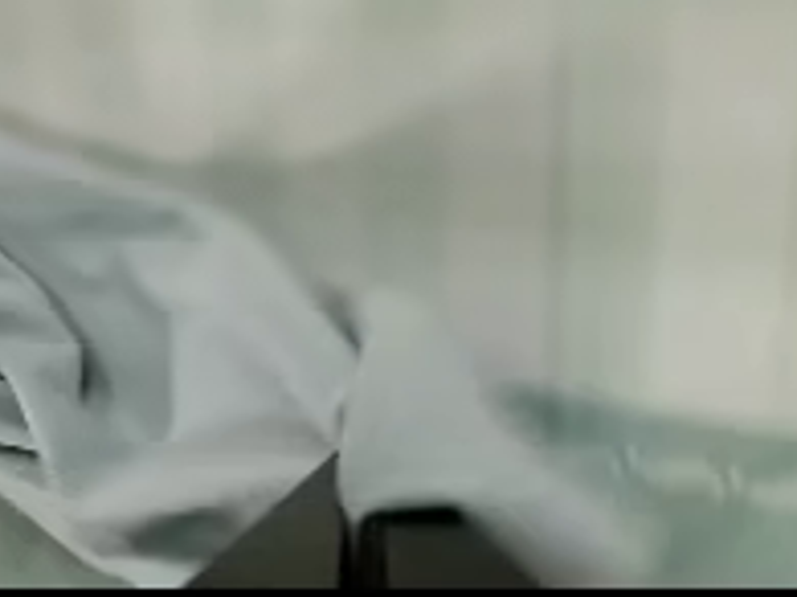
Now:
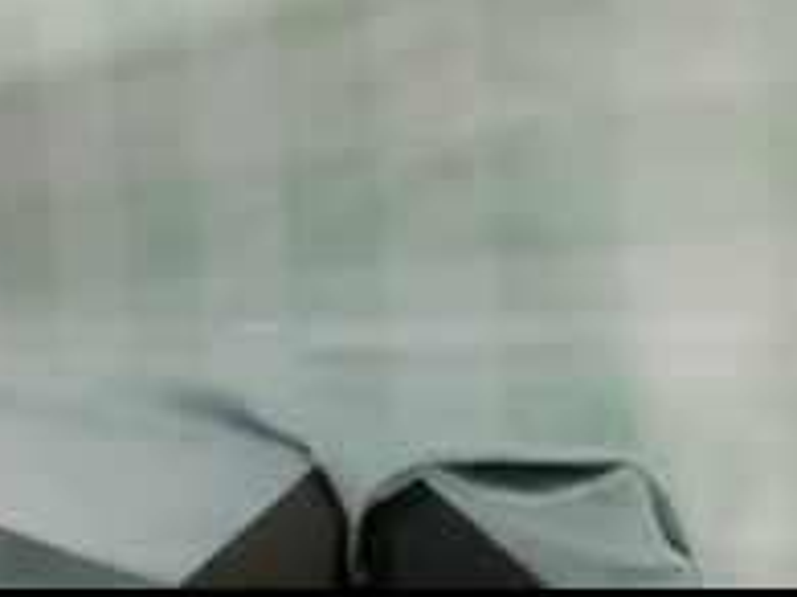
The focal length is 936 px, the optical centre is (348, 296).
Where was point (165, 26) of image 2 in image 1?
out of view
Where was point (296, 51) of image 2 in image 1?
out of view
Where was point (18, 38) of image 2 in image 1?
out of view
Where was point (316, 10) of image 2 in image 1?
out of view
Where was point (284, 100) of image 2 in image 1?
out of view
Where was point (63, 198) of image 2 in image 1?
out of view
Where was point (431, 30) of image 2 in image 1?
out of view
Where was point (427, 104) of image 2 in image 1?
out of view
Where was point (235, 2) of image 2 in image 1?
out of view
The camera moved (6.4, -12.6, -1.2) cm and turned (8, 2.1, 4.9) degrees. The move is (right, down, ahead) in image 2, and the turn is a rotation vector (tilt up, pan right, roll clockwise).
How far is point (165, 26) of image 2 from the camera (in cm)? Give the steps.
Match in image 1: out of view, so can't triangulate
Depth ≈ 35.3 cm
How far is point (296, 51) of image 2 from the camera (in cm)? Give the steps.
Match in image 1: out of view, so can't triangulate
Depth ≈ 32.4 cm
